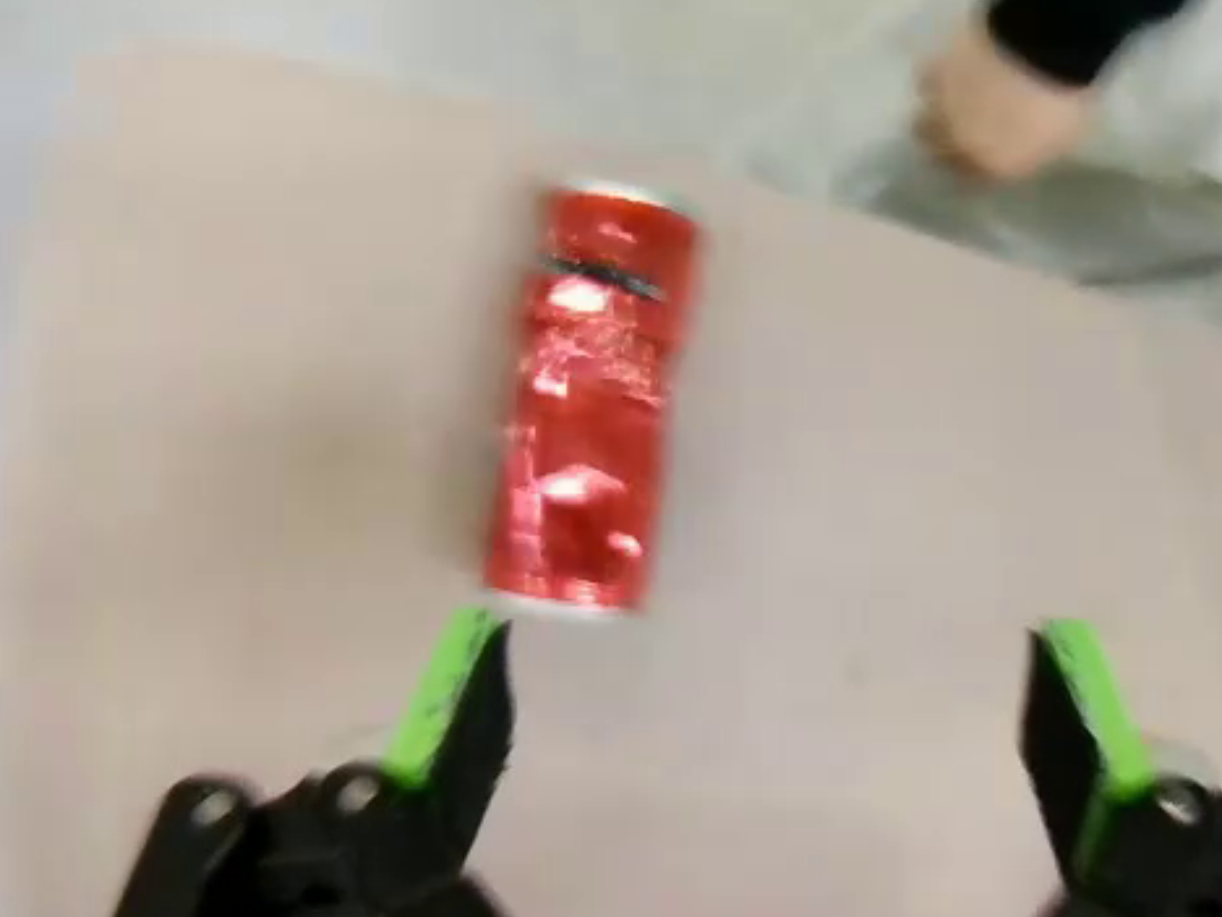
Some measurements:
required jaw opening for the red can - 0.05 m
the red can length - 0.13 m
